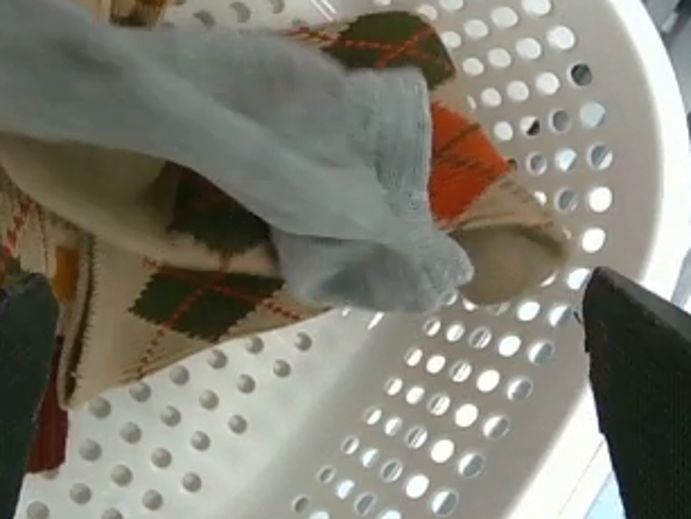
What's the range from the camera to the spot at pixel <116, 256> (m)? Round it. Roughly 0.21 m.
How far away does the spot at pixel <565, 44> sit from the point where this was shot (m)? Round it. Roughly 0.24 m.
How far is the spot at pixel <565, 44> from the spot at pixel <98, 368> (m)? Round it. Roughly 0.15 m.
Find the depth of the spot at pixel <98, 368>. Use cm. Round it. Roughly 23 cm.
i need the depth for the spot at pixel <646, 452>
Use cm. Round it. Roughly 12 cm.
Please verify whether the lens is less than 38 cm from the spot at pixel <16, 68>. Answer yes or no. Yes.
